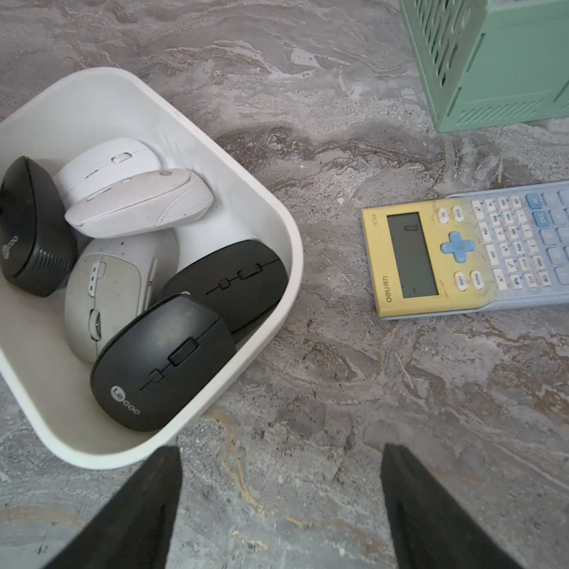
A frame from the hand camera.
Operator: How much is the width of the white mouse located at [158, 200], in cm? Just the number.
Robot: 3.8
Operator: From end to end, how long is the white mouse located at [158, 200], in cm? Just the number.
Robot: 9.6
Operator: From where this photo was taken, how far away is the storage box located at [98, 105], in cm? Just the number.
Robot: 24.7
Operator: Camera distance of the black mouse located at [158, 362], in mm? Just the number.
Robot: 170
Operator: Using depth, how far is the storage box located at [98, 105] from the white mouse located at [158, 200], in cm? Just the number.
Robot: 9.8
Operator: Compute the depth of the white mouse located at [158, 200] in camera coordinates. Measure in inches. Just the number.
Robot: 8.6
